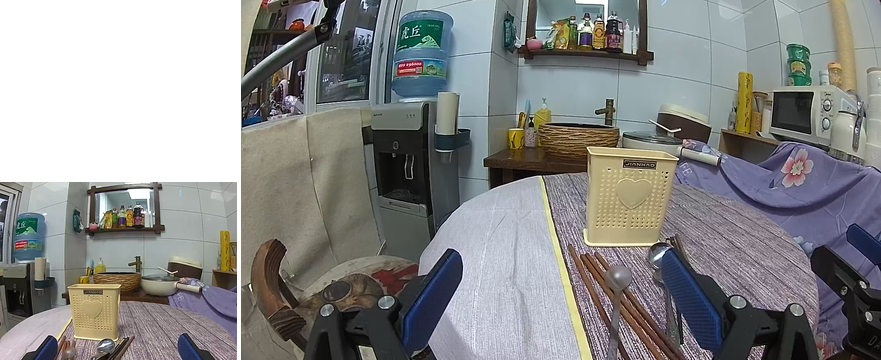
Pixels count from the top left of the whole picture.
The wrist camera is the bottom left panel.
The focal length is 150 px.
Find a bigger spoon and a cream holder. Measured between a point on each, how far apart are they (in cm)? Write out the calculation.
Bigger spoon: pixel (105, 347), depth ≈ 33.2 cm
Cream holder: pixel (94, 311), depth ≈ 39.3 cm
Offset across the image ≈ 8.3 cm
Depth offset = 39.3 - 33.2 = 6.1 cm
Distance = √(offset across the image² + depth offset²) = √(8.3² + 6.1²) = 10.3 cm
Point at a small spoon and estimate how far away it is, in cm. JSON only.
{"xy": [67, 354], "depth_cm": 30.4}
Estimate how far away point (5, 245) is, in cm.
98.8
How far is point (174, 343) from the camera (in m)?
0.38
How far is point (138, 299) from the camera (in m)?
0.97
